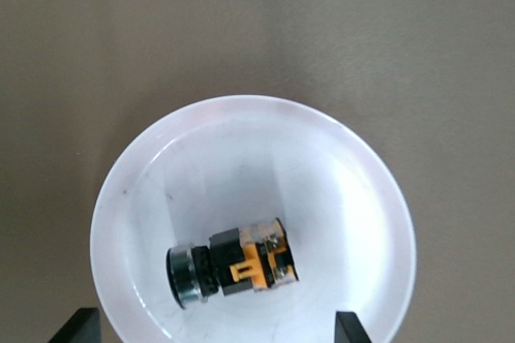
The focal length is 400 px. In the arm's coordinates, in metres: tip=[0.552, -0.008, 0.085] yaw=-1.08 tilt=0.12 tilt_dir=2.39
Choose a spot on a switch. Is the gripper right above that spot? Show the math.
Switch: at (235, 266)
Where the gripper would land: (236, 274)
Error right in the picture ≈ -0.001 m
Error up in the picture ≈ 0.005 m
Picture right, in the arm's axes = (cos(yaw), sin(yaw)) = (cos(-1.08), sin(-1.08)) = (0.471, -0.882)
Picture up, in the arm's axes = (-sin(yaw), cos(yaw)) = (0.882, 0.471)
Move = error right × picture right + error up × picture up = -0.001 × (0.471, -0.882) + 0.005 × (0.882, 0.471) = (0.004, 0.003) m
New position = tip + move = (0.552, -0.008) + (0.004, 0.003) = (0.556, -0.005) m
Distance to move = √(0.004² + 0.003²) = 0.005 m
Lined up (within 0.02 m)? 0.005 < 0.02, so yes
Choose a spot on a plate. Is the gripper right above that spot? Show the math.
Plate: at (224, 133)
Where the gripper would land: (236, 274)
Error right in the picture ≈ -0.010 m
Error up in the picture ≈ 0.072 m
Picture right, in the arm's axes = (cos(yaw), sin(yaw)) = (cos(-1.08), sin(-1.08)) = (0.471, -0.882)
Picture up, in the arm's axes = (-sin(yaw), cos(yaw)) = (0.882, 0.471)
Move = error right × picture right + error up × picture up = -0.010 × (0.471, -0.882) + 0.072 × (0.882, 0.471) = (0.059, 0.043) m
New position = tip + move = (0.552, -0.008) + (0.059, 0.043) = (0.611, 0.035) m
Distance to move = √(0.059² + 0.043²) = 0.073 m
Lined up (within 0.02 m)? 0.073 ≥ 0.02, so no
